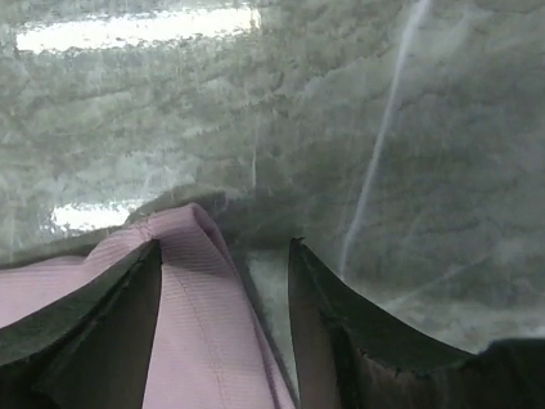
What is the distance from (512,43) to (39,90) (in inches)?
5.10

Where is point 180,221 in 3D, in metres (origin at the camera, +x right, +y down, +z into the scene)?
(-0.028, 0.005, 0.151)

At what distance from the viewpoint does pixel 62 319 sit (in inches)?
3.39

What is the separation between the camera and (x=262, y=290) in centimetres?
16.0

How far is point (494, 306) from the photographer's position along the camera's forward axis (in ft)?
0.490

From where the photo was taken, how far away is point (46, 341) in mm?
75

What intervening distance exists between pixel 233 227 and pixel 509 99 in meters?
0.082

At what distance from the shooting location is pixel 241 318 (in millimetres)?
161

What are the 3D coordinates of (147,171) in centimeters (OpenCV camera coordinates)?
(-3.8, -1.0, 15.1)

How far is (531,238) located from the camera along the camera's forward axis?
0.459 feet

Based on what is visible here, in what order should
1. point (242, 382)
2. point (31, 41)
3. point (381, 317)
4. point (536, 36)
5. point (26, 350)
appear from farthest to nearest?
point (242, 382) → point (31, 41) → point (536, 36) → point (381, 317) → point (26, 350)

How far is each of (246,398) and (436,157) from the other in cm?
10.0

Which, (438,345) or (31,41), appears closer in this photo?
(438,345)

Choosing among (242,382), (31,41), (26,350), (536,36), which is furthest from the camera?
(242,382)

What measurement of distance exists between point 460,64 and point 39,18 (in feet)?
0.377

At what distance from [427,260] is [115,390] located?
0.303 feet

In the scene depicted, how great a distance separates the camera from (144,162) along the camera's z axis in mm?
150

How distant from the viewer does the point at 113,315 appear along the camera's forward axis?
93 millimetres

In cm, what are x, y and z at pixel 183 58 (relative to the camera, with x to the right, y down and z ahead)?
(-2.5, -4.0, 13.6)

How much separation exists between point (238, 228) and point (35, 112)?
0.072m

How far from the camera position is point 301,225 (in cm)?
14.9

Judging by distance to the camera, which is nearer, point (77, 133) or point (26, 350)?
point (26, 350)

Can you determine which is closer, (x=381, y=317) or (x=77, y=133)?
(x=381, y=317)
